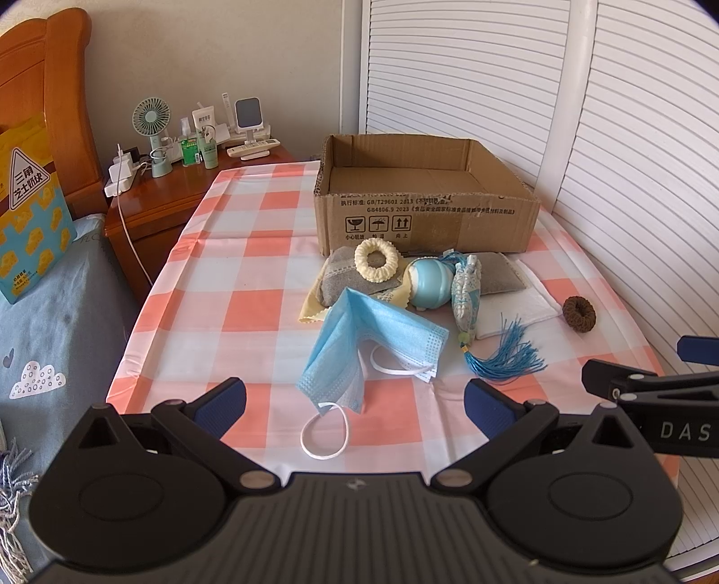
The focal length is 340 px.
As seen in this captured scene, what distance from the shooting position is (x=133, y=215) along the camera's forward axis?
58.4 centimetres

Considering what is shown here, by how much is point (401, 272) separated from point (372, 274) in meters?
0.04

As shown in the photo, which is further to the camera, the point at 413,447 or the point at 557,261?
the point at 557,261

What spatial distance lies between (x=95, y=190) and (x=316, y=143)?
0.76 meters

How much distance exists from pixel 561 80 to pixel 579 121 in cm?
7.7

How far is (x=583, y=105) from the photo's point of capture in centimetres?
37.0

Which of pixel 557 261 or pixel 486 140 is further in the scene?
pixel 486 140

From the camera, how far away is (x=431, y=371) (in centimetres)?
24.6

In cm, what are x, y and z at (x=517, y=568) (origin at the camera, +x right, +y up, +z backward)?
(2.5, -4.1, -3.4)

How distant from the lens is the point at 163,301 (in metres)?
0.32

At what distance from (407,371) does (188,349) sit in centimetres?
19.7

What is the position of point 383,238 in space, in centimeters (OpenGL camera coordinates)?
(3.2, 6.9, -35.8)

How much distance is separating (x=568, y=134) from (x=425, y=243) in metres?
0.35

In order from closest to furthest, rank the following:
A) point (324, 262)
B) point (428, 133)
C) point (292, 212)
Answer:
1. point (324, 262)
2. point (292, 212)
3. point (428, 133)

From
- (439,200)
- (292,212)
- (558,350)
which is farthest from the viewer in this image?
(292,212)

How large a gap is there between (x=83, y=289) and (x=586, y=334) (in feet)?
2.51

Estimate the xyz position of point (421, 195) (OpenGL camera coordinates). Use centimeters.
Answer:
(6.8, 10.9, -32.3)

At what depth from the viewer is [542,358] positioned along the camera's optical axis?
0.27 m

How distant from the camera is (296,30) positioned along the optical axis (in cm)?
78.4

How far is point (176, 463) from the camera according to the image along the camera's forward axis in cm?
5.9

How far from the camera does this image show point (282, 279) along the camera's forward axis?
0.35m

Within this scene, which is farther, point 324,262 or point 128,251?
point 128,251

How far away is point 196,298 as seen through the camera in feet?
1.08
